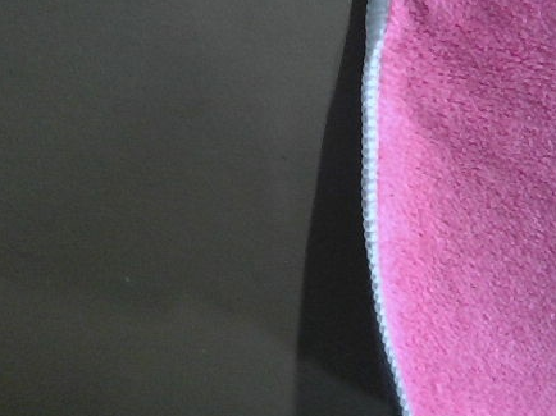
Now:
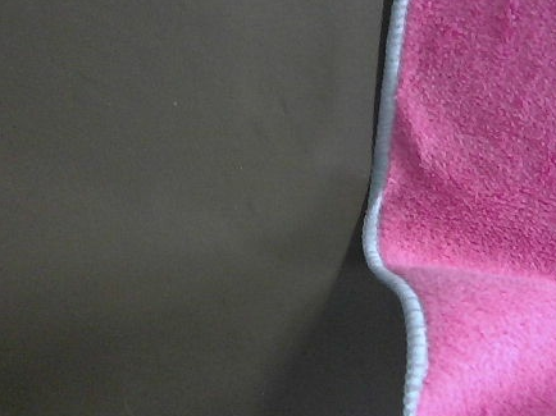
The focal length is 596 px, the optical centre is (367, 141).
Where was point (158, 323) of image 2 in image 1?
out of view
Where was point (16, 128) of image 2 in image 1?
out of view
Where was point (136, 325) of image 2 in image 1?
out of view
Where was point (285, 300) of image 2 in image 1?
out of view
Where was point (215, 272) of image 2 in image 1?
out of view
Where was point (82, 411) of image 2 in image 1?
out of view
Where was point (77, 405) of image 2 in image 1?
out of view
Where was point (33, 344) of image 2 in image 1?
out of view
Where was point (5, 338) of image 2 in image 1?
out of view
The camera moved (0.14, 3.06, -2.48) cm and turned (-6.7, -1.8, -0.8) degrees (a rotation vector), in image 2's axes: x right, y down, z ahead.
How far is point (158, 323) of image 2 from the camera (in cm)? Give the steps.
Same point in image 1: out of view, so can't triangulate
Estimated depth ≈ 23.4 cm
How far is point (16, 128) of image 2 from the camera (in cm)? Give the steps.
Same point in image 1: out of view, so can't triangulate
Estimated depth ≈ 21.7 cm
